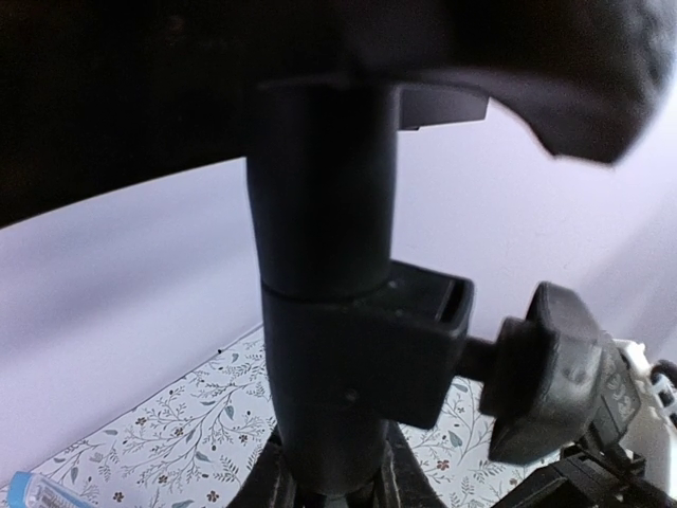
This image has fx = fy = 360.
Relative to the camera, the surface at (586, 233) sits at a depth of 0.490 metres.
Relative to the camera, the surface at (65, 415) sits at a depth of 0.418 metres.
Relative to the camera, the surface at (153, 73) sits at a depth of 0.037 metres.
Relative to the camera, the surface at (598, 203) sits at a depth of 0.463 metres.
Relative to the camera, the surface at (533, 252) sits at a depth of 0.559 metres.
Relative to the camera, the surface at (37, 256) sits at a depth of 0.368 metres.
